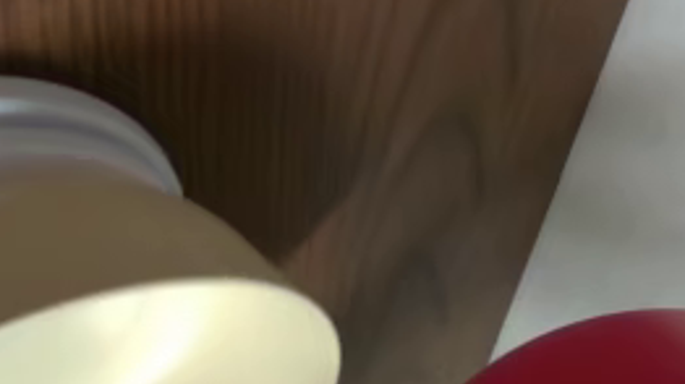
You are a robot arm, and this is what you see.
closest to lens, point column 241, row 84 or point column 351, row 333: point column 241, row 84
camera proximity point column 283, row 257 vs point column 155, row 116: point column 155, row 116
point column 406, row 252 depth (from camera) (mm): 459
